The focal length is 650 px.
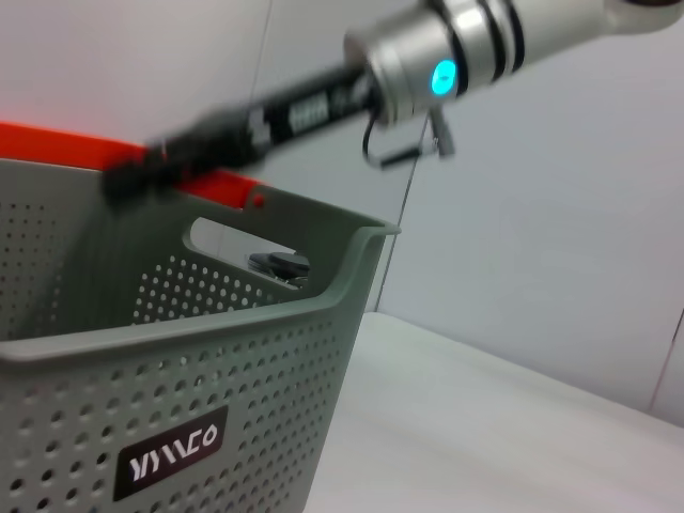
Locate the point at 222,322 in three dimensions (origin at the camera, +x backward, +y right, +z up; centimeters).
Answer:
(-24.4, -4.2, -2.3)

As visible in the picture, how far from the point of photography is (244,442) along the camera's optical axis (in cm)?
30.1

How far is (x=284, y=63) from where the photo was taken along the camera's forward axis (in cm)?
64.1

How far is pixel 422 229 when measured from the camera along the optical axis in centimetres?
95.3

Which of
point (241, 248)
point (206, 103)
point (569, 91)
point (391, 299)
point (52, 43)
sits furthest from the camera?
point (391, 299)

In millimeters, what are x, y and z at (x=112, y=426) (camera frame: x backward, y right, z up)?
(-223, -76, -56)

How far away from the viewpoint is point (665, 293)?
2.721ft

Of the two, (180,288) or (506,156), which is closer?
(180,288)

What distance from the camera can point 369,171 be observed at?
0.84 metres

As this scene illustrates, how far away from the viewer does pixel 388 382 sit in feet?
2.31

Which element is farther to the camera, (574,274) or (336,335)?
(574,274)

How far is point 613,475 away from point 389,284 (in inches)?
17.34

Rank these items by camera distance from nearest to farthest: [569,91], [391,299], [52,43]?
[52,43] < [569,91] < [391,299]

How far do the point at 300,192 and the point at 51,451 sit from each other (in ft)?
1.78

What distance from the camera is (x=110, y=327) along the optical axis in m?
0.50

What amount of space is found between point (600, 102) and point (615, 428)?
405 mm

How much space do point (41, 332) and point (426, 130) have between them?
619 millimetres

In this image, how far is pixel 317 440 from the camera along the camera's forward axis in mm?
383

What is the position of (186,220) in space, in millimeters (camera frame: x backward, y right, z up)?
(-486, -111, 30)

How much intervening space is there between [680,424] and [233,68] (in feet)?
2.29

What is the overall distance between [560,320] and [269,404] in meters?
0.67

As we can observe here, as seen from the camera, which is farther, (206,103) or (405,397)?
(405,397)

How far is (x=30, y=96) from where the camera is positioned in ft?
1.44
